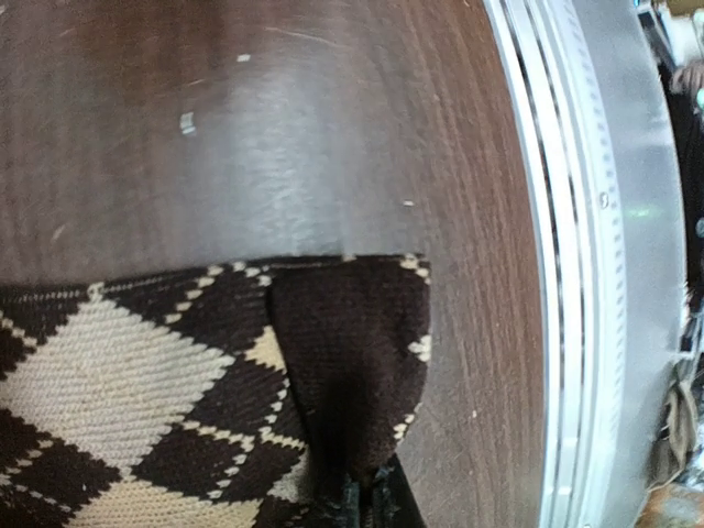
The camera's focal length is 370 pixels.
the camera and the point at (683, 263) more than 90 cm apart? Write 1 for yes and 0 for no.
0
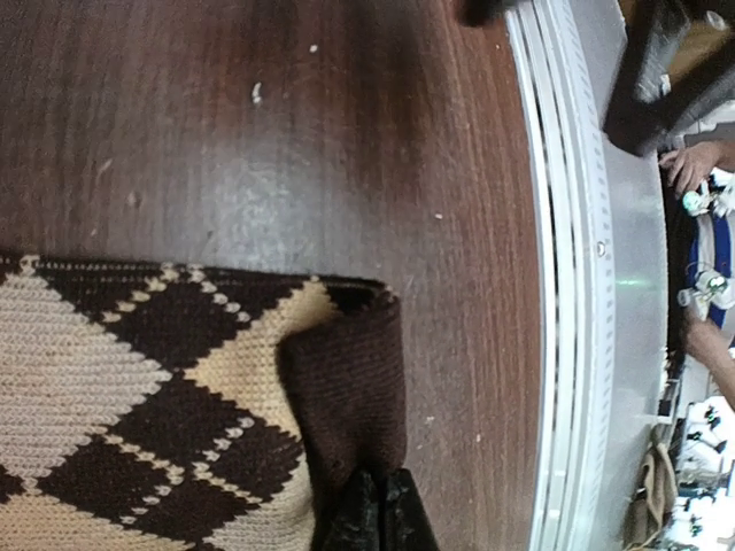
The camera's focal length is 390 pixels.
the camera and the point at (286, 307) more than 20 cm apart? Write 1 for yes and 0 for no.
0
